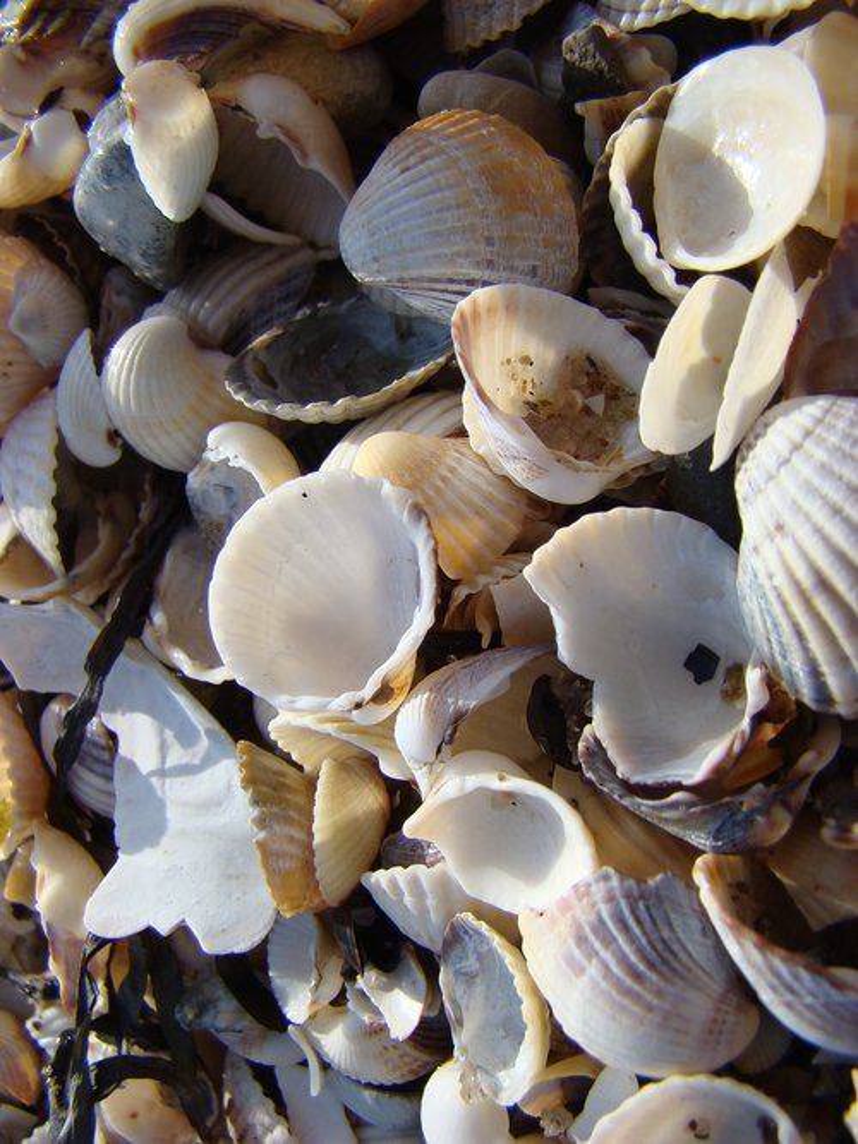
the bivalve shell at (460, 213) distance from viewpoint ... 20.7 cm.
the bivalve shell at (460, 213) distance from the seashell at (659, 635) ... 5.9 cm.
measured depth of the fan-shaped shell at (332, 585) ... 20.8 cm.
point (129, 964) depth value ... 23.7 cm.
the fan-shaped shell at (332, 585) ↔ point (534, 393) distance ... 3.5 cm.
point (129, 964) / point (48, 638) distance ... 5.0 cm.
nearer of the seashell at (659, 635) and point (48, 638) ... The seashell at (659, 635).
